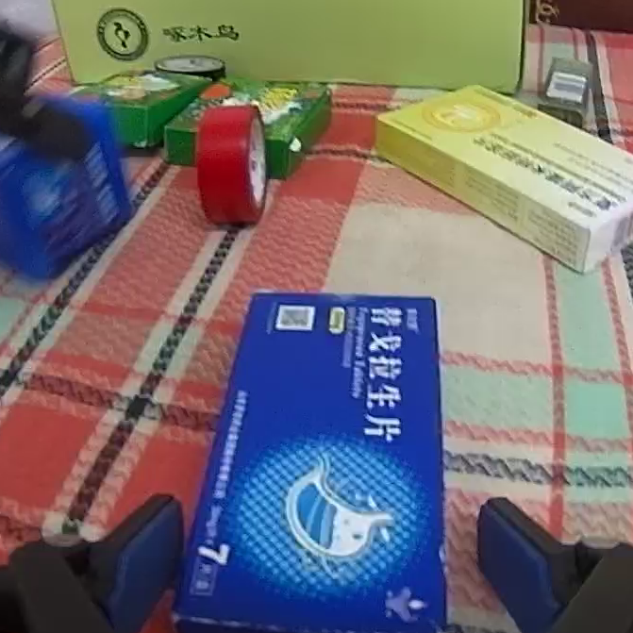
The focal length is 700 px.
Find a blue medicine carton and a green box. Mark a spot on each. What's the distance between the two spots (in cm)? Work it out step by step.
Blue medicine carton: pixel (312, 558), depth ≈ 14.3 cm
Green box: pixel (296, 111), depth ≈ 30.6 cm
Gap across the image ≈ 14.9 cm
Depth gap = 30.6 - 14.3 = 16.3 cm
Total distance = √(gap across the image² + depth gap²) = √(14.9² + 16.3²) = 22.1 cm
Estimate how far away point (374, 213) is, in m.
0.274
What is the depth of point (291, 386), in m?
0.182
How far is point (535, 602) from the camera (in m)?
0.103
